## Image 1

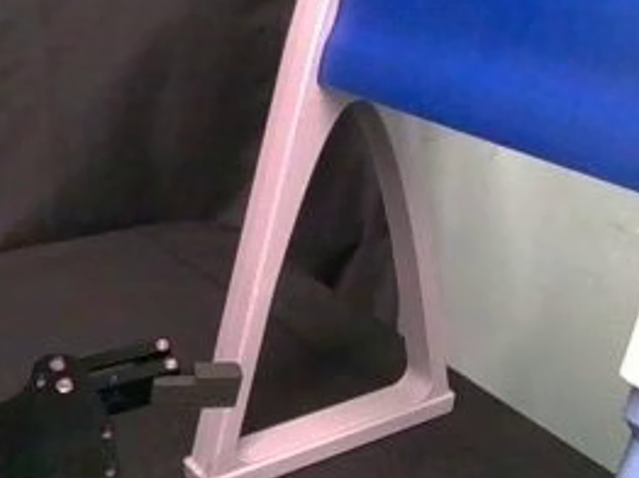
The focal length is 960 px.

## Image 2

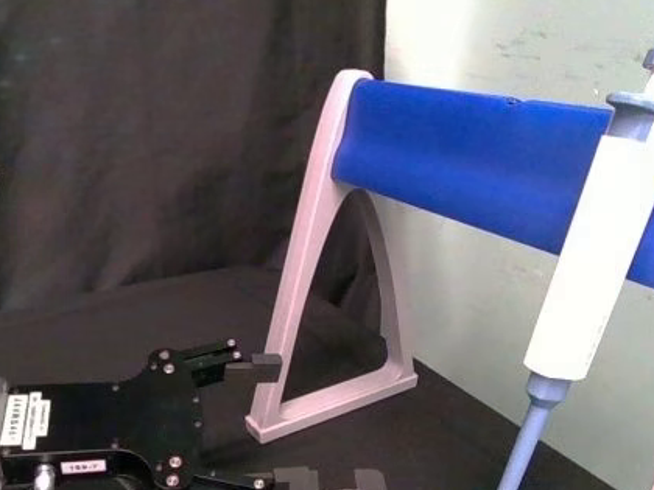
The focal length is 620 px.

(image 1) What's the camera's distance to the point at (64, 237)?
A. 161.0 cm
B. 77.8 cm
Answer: B. 77.8 cm
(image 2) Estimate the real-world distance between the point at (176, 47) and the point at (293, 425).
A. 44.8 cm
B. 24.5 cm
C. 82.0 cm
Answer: A. 44.8 cm
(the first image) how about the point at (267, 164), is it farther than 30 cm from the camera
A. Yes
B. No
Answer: A. Yes
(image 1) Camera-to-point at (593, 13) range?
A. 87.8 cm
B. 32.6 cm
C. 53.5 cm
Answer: B. 32.6 cm
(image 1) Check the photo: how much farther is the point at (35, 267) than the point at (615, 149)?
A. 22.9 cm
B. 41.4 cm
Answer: B. 41.4 cm
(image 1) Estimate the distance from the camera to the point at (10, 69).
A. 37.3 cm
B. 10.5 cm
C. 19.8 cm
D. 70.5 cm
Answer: D. 70.5 cm
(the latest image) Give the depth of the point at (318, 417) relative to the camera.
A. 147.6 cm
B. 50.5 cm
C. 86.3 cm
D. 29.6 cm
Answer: B. 50.5 cm
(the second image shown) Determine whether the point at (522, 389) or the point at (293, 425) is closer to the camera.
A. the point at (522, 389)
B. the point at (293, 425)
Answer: B. the point at (293, 425)
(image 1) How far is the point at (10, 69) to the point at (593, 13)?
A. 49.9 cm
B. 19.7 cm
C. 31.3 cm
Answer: A. 49.9 cm
